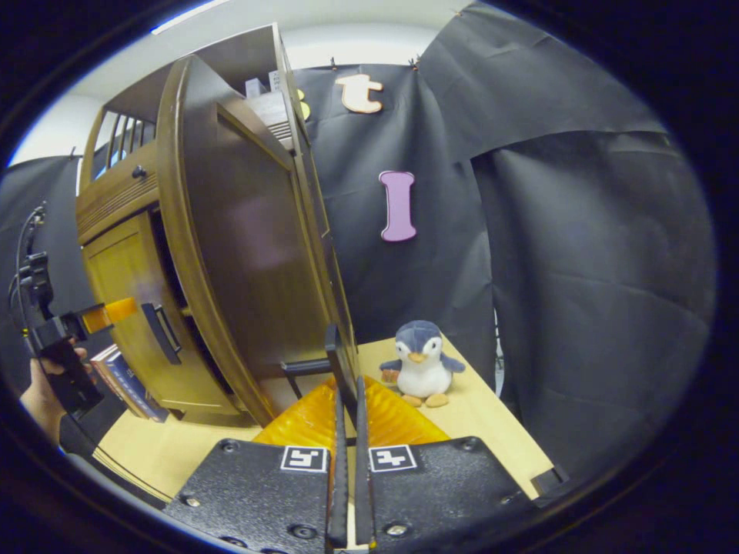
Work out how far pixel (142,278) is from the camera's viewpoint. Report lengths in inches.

About 12.2 in.

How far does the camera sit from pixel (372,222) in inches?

Estimated at 37.9 in.

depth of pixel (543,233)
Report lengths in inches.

21.9 in or so.

